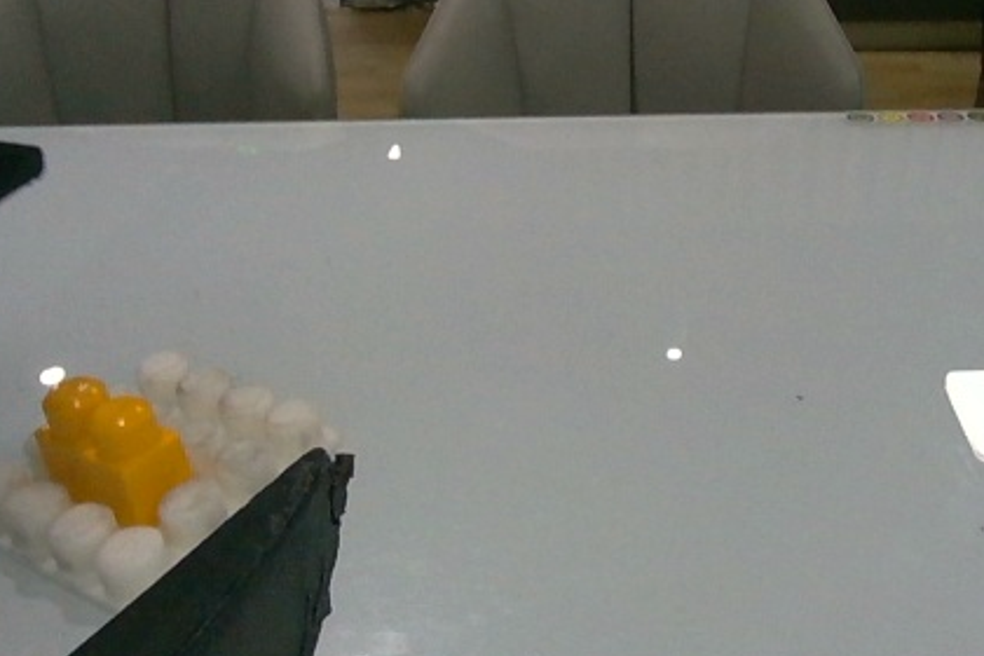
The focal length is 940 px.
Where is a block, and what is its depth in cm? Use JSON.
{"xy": [108, 446], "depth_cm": 41.0}
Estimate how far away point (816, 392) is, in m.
0.531
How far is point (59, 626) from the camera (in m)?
0.396
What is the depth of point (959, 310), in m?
0.600
